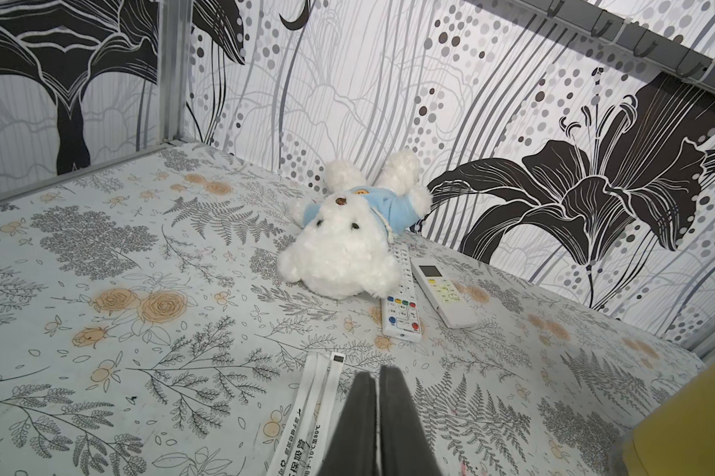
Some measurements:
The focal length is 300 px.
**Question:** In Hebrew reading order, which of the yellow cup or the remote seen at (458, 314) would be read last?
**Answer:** the remote

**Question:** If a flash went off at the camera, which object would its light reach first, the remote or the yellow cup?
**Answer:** the yellow cup

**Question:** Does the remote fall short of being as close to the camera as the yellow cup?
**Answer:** yes

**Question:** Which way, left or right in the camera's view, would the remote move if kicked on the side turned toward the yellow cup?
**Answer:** left

